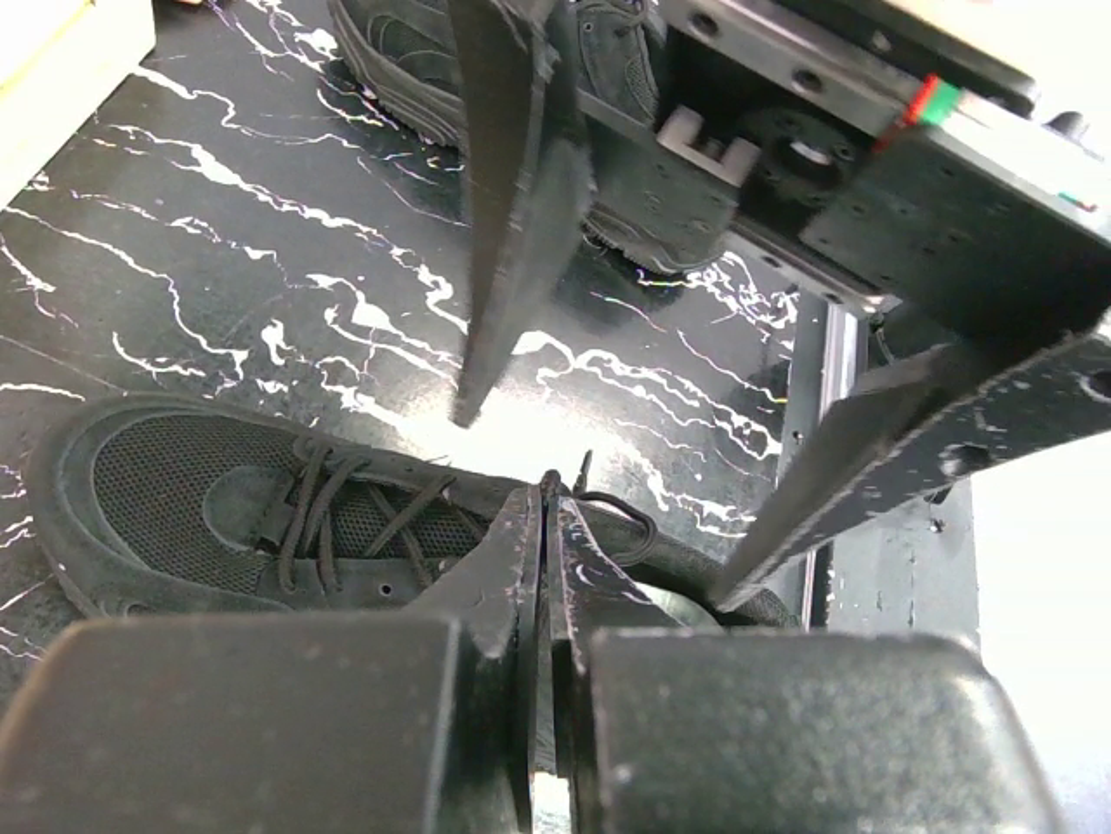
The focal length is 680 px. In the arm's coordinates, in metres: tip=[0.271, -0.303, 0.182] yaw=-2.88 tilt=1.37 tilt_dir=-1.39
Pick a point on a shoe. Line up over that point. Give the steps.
Shoe: at (394, 42)
Spot straight below the gripper: (399, 638)
Offset right in the image ≈ -0.049 m
Offset up in the image ≈ 0.306 m
Image right, in the arm's axes = (cos(yaw), sin(yaw)) = (cos(-2.88), sin(-2.88)) = (-0.966, -0.259)
Image up, in the arm's axes = (-sin(yaw), cos(yaw)) = (0.259, -0.966)
Move = offset right × image right + offset up × image up = -0.049 × (-0.966, -0.259) + 0.306 × (0.259, -0.966) = (0.127, -0.283) m
New position = tip + move = (0.271, -0.303) + (0.127, -0.283) = (0.398, -0.586) m
Distance to move = √(0.127² + (-0.283)²) = 0.310 m
Already lined up (within 0.02 m)? 0.310 ≥ 0.02, so no
